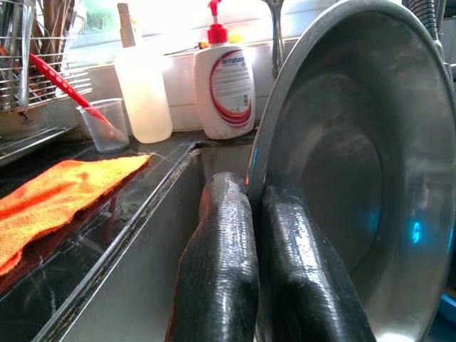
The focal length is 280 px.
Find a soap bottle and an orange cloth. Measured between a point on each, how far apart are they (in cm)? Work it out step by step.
Soap bottle: pixel (224, 74), depth ≈ 39.9 cm
Orange cloth: pixel (45, 204), depth ≈ 28.8 cm
Gap across the image ≈ 24.9 cm
Depth gap = 39.9 − 28.8 = 11.1 cm
Distance = √(gap across the image² + depth gap²) = √(24.9² + 11.1²) = 27.3 cm
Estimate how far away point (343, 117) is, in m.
0.159
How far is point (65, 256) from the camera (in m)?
0.218
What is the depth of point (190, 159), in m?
0.401
